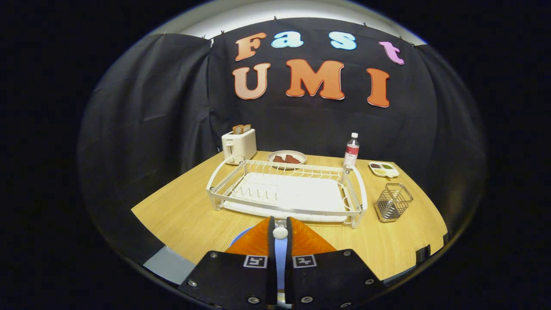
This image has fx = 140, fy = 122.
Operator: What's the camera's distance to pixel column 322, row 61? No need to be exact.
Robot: 60 cm
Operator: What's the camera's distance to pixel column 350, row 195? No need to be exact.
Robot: 39 cm
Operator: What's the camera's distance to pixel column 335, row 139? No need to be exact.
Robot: 80 cm
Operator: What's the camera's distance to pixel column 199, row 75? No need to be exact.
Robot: 72 cm
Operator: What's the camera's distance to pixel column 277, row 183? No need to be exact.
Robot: 51 cm
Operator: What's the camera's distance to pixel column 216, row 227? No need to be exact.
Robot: 29 cm
